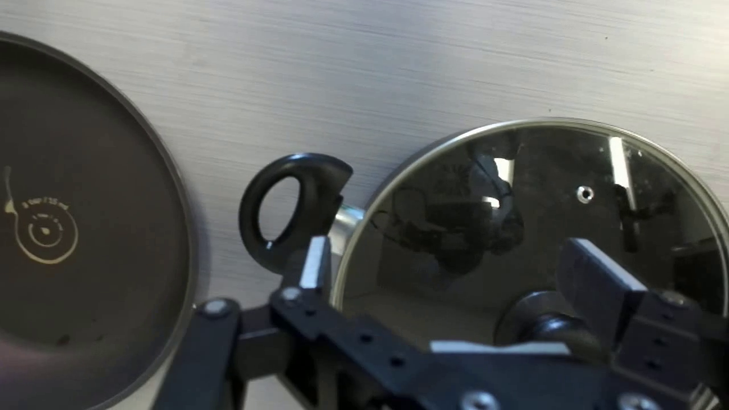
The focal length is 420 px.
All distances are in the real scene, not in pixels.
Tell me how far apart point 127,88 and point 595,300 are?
385 millimetres

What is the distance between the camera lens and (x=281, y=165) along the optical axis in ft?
0.83

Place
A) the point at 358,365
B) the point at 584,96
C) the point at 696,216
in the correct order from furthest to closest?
the point at 584,96
the point at 696,216
the point at 358,365

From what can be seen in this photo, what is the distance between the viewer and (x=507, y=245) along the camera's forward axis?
0.857 feet

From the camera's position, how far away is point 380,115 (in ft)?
1.18

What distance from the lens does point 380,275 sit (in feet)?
0.90

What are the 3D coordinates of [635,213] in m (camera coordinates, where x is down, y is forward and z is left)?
(0.004, 0.254, -0.164)

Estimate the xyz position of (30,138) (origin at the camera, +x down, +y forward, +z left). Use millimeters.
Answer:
(-59, 359, 288)

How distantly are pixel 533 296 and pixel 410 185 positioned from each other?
0.10m

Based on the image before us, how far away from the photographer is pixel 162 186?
1.167 ft

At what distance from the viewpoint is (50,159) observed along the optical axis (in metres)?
0.36

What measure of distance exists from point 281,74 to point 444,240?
0.665 ft

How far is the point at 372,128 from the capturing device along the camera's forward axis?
361 mm

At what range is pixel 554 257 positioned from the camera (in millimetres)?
259

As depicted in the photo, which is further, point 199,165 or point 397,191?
point 199,165

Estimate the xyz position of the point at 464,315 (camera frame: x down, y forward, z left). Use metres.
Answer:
(0.070, 0.269, -0.063)

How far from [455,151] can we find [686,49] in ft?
0.79

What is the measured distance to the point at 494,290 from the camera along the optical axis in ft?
0.87

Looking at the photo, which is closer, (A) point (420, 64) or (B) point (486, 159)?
(B) point (486, 159)

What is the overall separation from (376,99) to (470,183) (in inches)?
5.40

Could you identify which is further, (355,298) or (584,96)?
(584,96)

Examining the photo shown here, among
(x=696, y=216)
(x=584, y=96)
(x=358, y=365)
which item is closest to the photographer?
(x=358, y=365)

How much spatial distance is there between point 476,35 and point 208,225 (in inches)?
11.19
